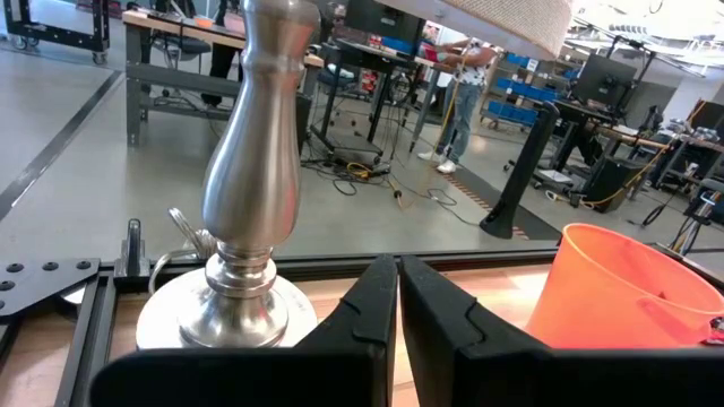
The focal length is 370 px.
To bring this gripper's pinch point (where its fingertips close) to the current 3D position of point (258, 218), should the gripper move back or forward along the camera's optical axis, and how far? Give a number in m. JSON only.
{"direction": "forward", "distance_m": 0.103}

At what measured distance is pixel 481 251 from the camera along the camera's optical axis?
0.52 meters

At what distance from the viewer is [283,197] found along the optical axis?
0.22m

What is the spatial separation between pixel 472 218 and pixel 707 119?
3403mm

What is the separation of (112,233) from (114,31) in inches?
171.16

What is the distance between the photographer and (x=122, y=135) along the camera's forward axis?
104.48 inches

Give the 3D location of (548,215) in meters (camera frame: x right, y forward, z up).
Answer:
(1.688, 3.367, -0.079)

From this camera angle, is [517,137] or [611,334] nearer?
[611,334]

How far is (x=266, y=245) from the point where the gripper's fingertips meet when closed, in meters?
0.14

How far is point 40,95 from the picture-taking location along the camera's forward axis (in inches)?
116.15

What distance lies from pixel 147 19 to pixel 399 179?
7.091 feet

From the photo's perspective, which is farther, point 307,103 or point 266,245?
point 307,103

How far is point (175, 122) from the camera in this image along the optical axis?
3135 mm

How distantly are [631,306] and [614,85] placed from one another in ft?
14.62

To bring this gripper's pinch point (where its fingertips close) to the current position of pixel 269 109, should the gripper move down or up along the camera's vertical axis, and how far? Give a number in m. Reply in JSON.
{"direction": "up", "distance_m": 0.072}

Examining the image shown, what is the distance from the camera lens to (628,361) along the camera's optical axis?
3.5 centimetres

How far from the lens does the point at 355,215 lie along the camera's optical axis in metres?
2.47

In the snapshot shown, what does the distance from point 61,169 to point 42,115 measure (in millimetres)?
918

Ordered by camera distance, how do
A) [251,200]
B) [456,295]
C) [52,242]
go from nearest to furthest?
[456,295] → [251,200] → [52,242]

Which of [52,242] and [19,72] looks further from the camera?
[19,72]

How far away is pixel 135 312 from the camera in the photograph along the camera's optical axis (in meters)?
0.28

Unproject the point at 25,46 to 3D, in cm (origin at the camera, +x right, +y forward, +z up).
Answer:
(-363.0, 388.5, 171.0)

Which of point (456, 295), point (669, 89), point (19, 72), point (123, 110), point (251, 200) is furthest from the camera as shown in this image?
point (669, 89)

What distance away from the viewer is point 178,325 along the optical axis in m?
0.25

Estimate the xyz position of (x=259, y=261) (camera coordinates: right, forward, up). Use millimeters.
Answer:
(-69, 241, -36)

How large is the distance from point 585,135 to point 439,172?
1.87 meters

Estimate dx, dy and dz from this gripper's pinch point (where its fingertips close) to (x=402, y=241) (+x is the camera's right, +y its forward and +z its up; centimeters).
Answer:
(22.2, 219.4, -19.7)
